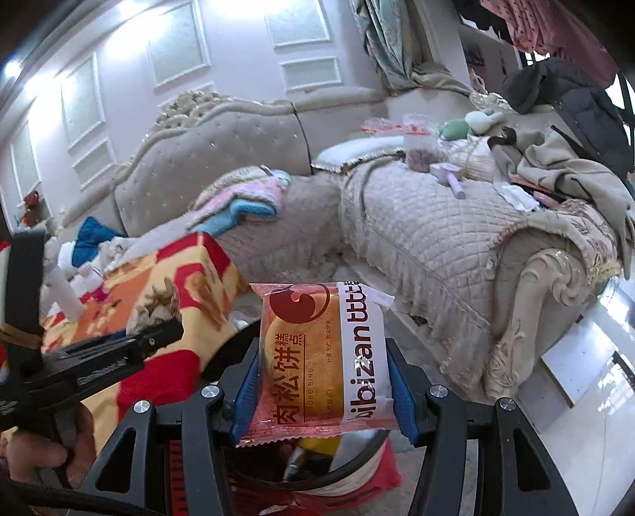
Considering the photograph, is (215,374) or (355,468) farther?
(215,374)

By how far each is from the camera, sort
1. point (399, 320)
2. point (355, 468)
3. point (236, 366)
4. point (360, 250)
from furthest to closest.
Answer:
point (360, 250)
point (399, 320)
point (355, 468)
point (236, 366)

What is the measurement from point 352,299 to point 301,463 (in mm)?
293

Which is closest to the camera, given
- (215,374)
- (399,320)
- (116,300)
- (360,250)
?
(215,374)

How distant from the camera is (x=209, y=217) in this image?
1.019 meters

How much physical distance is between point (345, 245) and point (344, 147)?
66.1cm

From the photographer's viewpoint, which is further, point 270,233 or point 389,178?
point 270,233

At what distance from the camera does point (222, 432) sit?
62 mm

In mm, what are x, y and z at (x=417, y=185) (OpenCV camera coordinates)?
(343, -334, 755)

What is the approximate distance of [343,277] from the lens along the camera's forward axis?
1.149 metres

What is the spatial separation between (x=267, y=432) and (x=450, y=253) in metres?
0.584

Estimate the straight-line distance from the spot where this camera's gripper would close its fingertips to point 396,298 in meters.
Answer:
0.864

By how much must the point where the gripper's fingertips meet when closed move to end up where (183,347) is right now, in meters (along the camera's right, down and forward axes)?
(-0.169, 0.044, 0.132)

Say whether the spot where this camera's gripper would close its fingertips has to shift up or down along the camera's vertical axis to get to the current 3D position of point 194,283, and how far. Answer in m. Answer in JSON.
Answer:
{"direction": "up", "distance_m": 0.033}

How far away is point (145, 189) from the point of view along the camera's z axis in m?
1.305

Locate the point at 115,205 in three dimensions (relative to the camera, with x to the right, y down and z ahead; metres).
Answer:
(-1.577, -0.591, 1.334)

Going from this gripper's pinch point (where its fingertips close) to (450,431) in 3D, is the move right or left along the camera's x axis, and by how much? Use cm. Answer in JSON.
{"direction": "right", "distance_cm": 3.7}

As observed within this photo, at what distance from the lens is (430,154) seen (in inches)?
35.04

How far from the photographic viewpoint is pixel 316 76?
1.444 meters

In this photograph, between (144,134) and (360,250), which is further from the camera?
(144,134)

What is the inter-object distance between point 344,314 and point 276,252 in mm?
1082

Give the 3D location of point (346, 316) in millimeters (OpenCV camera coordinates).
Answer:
(12, 16, 109)

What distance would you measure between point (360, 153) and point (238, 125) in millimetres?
839

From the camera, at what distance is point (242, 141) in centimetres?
136.5

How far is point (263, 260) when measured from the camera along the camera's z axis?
115.4cm

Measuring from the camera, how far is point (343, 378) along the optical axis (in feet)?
0.315

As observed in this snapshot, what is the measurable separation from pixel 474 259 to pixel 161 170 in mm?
1780
